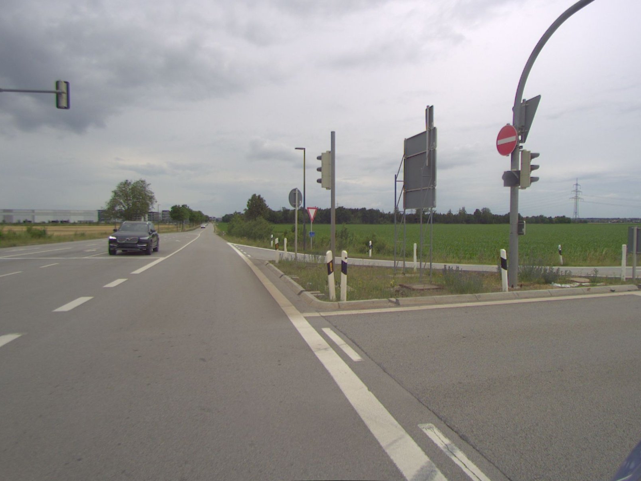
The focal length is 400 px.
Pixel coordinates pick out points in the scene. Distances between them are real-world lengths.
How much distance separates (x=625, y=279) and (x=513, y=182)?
417cm

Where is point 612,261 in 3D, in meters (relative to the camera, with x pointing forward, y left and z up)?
(18.86, -14.37, -0.97)

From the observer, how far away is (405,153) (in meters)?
13.4

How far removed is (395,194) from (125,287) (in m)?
8.41

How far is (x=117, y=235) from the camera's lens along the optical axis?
20377 mm

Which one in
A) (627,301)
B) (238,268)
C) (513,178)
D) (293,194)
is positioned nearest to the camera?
(627,301)

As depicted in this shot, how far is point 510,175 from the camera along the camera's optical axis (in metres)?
9.66

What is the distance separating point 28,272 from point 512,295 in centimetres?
1360

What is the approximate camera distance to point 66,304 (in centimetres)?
747

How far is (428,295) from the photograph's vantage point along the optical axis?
8.11 m

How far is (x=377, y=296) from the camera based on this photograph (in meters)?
8.82

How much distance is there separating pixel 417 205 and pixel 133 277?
8722 mm

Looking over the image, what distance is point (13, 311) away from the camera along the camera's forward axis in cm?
688

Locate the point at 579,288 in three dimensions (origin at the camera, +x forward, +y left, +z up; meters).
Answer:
(9.29, -6.23, -1.12)

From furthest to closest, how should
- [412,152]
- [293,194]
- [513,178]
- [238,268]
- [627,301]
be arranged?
[293,194]
[238,268]
[412,152]
[513,178]
[627,301]

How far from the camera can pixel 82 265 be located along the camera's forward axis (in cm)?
1486

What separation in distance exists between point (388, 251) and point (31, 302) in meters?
20.2

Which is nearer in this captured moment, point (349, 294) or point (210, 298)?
point (210, 298)

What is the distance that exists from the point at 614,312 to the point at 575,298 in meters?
1.35

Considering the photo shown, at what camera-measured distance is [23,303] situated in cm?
759

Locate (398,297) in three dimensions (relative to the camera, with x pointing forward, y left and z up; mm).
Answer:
(8023, -1597, -1109)

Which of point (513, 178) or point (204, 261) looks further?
point (204, 261)
